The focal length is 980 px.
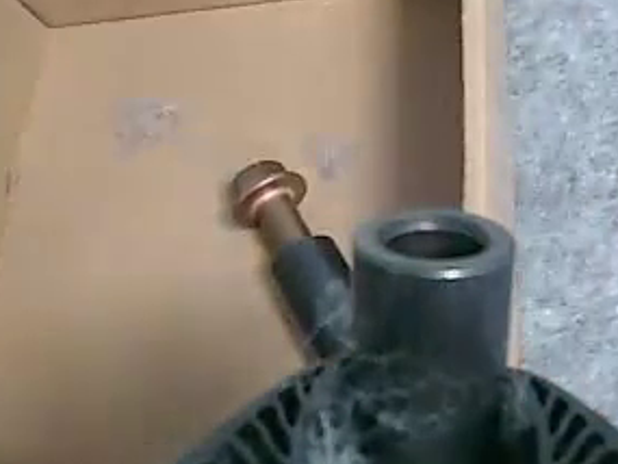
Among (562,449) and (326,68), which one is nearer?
(562,449)

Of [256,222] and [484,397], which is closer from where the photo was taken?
[484,397]

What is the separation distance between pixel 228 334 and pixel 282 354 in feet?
0.05

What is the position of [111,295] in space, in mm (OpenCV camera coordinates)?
(-52, 17, 279)

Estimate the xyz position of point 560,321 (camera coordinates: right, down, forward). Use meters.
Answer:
(0.062, 0.023, 0.237)

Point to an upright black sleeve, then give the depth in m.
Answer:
(430, 321), 0.104 m

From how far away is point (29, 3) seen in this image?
1.034ft

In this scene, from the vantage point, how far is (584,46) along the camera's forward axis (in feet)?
0.88

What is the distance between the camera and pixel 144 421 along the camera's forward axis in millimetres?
261

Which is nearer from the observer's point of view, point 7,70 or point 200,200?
point 200,200

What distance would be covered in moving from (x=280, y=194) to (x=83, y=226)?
2.43 inches

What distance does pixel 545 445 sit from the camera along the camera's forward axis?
104mm

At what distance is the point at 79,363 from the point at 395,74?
116 millimetres

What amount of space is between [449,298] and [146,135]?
0.21 metres

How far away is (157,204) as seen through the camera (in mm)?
286

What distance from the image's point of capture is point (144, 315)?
0.27m

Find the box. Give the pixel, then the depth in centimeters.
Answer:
[480, 29], 21.8 centimeters

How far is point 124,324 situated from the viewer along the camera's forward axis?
27.4cm

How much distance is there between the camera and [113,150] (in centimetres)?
29.8
